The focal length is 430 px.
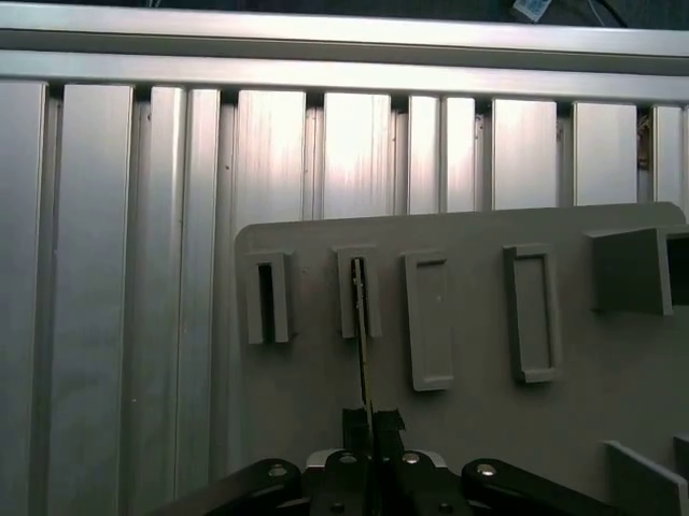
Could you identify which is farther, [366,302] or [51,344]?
[51,344]

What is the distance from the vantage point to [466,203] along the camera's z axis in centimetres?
19.9

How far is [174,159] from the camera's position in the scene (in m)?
0.197

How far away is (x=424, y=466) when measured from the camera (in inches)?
4.32

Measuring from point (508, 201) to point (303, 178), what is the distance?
3.80 inches

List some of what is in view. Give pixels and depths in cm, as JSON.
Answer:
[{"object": "flat grey plastic plate", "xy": [484, 418], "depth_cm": 18.8}]

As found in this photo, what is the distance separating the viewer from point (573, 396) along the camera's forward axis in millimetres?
190

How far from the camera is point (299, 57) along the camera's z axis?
20.1cm

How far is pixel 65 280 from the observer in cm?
19.2

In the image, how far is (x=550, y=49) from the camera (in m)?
0.203

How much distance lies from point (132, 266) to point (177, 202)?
35 mm

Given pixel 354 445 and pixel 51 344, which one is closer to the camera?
pixel 354 445

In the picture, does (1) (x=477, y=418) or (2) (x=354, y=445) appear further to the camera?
(1) (x=477, y=418)

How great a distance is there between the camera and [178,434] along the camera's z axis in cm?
19.1

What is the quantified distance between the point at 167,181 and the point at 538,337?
18.0 cm

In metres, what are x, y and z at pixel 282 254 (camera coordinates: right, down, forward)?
(-0.023, -0.004, 0.166)

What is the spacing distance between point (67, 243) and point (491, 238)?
193 mm

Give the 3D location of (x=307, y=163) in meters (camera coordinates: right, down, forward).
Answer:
(-0.017, -0.047, 0.201)
